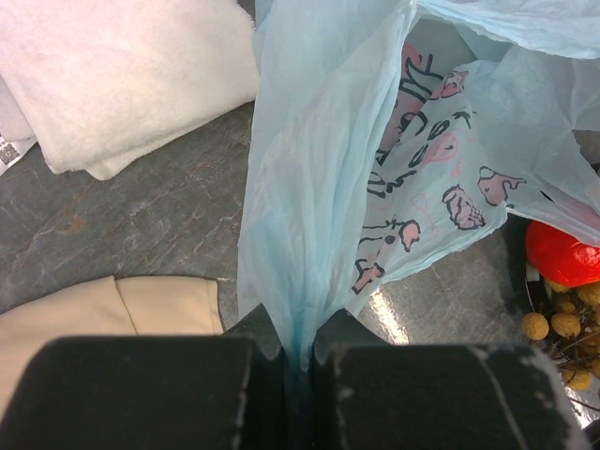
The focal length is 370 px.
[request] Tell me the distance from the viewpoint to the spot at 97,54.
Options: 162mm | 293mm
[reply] 293mm
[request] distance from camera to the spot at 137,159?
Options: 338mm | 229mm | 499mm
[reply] 338mm
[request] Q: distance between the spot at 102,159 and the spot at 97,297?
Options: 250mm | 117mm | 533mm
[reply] 117mm
